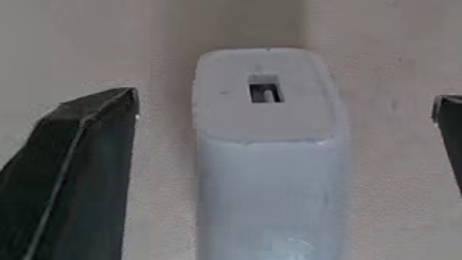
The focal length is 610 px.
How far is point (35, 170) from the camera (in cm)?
6.9
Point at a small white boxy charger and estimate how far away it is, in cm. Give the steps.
Location: (270, 115)
Edge pixels: (199, 225), (343, 221)
Apparent span = √((343 − 199)² + (225 − 221)²) = 144 px
True span ≈ 2.2 cm
Distance from the camera = focal length × true span ÷ apparent span = 610 × 2.2 ÷ 144 = 9.3 cm
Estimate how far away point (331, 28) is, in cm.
12.1
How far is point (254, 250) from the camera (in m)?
0.093
